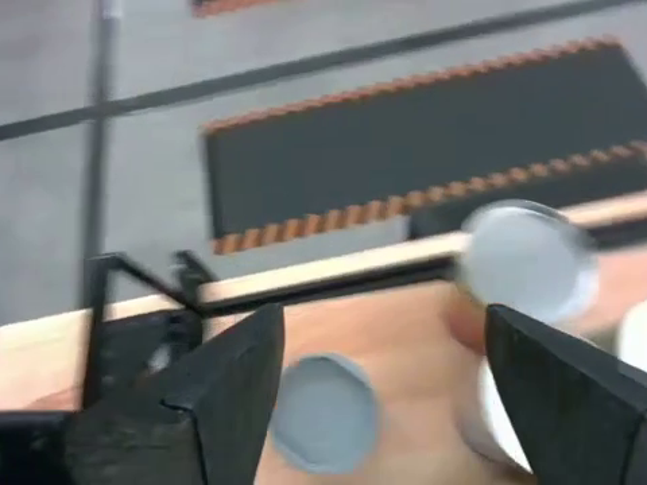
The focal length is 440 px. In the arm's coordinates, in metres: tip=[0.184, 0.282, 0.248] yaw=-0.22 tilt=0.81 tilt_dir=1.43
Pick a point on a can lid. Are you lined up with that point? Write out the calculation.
Can lid: at (325, 412)
Going straight down, the gripper lands at: (387, 410)
Offset right in the image: about -0.036 m
Offset up in the image: about -0.006 m
Image right, in the arm's axes = (cos(yaw), sin(yaw)) = (cos(-0.22), sin(-0.22)) = (0.976, -0.218)
Image up, in the arm's axes = (-sin(yaw), cos(yaw)) = (0.218, 0.976)
Move = offset right * image right + offset up * image up = -0.036 * (0.976, -0.218) + (-0.006) * (0.218, 0.976) = (-0.036, 0.002) m
Target = tip + move = (0.184, 0.282) + (-0.036, 0.002) = (0.148, 0.284) m
Length of the move = sqrt((-0.036)^2 + 0.002^2) = 0.036 m
Lined up (within 0.02 m)? 0.036 >= 0.02, so no
